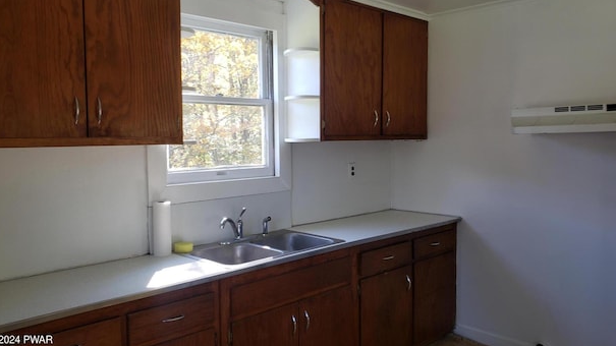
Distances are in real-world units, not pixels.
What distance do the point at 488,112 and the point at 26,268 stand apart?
2.81 meters

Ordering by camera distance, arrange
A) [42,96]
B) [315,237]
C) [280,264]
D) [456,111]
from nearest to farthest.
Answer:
1. [42,96]
2. [280,264]
3. [315,237]
4. [456,111]

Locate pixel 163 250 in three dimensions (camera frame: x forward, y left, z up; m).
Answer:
(2.44, 0.71, -0.38)

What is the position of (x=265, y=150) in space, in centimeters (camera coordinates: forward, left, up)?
(310, 27, 14)

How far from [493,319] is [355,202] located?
123 cm

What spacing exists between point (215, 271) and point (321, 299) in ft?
2.25

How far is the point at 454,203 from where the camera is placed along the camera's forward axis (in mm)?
3539

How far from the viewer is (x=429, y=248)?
3.27 m

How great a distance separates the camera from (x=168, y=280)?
2019 mm

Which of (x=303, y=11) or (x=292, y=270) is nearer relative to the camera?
(x=292, y=270)

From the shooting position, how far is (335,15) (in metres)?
2.96

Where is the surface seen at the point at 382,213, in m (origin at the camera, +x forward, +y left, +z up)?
(3.74, -0.56, -0.30)

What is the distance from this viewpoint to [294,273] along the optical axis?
7.98 feet

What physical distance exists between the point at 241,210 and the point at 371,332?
103 centimetres

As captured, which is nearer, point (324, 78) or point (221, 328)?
point (221, 328)

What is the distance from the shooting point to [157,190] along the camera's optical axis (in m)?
2.52

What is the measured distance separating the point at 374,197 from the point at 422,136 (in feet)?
1.91

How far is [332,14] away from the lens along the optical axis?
9.67ft

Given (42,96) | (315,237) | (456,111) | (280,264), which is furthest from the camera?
(456,111)

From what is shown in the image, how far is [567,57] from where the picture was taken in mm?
2987

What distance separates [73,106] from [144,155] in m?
0.57

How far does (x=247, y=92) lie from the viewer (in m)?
3.00
